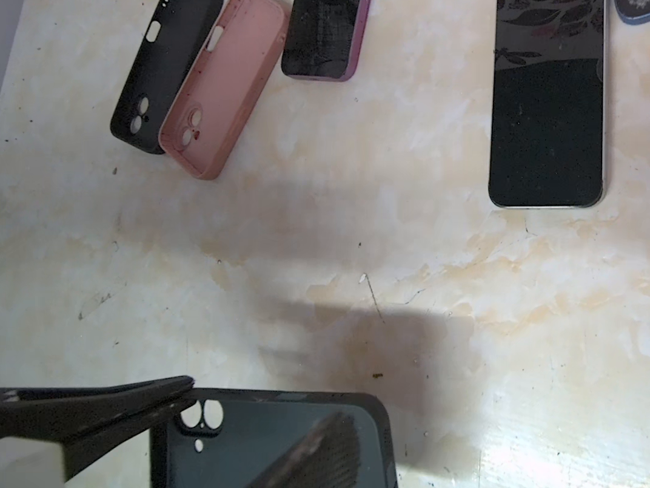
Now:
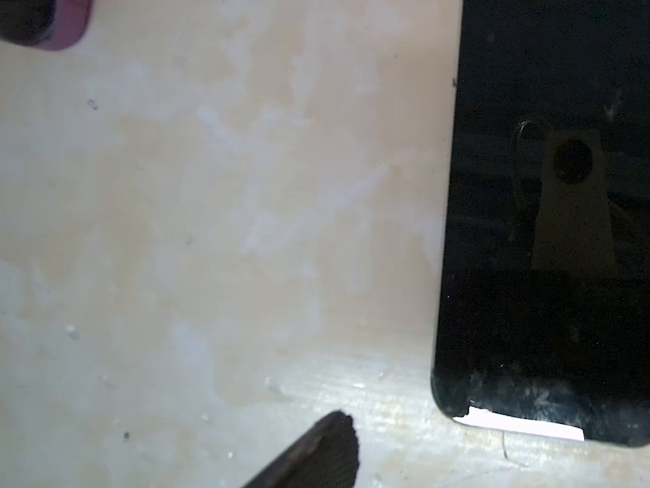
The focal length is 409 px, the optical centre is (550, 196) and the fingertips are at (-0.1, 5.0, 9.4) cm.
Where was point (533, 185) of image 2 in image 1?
[528, 87]
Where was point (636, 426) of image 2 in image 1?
[584, 192]
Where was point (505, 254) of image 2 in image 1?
[518, 121]
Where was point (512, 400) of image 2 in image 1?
[525, 190]
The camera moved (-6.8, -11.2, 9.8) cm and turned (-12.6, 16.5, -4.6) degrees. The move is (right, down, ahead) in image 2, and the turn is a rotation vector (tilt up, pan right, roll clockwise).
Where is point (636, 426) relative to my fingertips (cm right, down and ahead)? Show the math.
In image 1: (584, 192)
Lens distortion: small
Without the rotation = (584, 192) rotated by (12.6, -16.5, 4.6) degrees = (468, 97)
Shift in y = 97 − 426 = -329 px
Pixels from centre = 97 − 196 = -99 px
Depth = (focal length × move down − pixels from centre × move ahead) ÷ shift = (409 × (-11.2) − (-99) × 9.8) ÷ (-329) = (-4580.8 − (-970.2)) ÷ (-329) = -3610.6 ÷ (-329) = 11.0 cm
Right of the camera ≈ 2.3 cm
Down from the camera ≈ 5.8 cm
From the fingertips = (right, down, depth) − fingertips = (2.3, 5.8, 11.0) − (-0.1, 5.0, 9.4) = (2.4, 0.8, 1.6) cm
Between the fingers? maybe
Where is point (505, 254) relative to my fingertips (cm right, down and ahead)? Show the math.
In image 1: (518, 121)
Lens distortion: small
Without the rotation = (518, 121) rotated by (12.6, -16.5, 4.6) degrees = (397, 5)
Shift in y = 5 − 254 = -249 px
Pixels from centre = 5 − 196 = -191 px
Depth = (focal length × move down − pixels from centre × move ahead) ÷ shift = (409 × (-11.2) − (-191) × 9.8) ÷ (-249) = (-4580.8 − (-1871.8)) ÷ (-249) = -2709 ÷ (-249) = 10.9 cm
Right of the camera = (x − centre x) × depth ÷ focal length = (505 − 550) × 10.9 ÷ 409 = -1.2 cm
Down from the camera = (y − centre y) × depth ÷ focal length = (254 − 196) × 10.9 ÷ 409 = 1.5 cm
From the fingertips = (right, down, depth) − fingertips = (-1.2, 1.5, 10.9) − (-0.1, 5.0, 9.4) = (-1.1, -3.5, 1.5) cm
Between the fingers? no
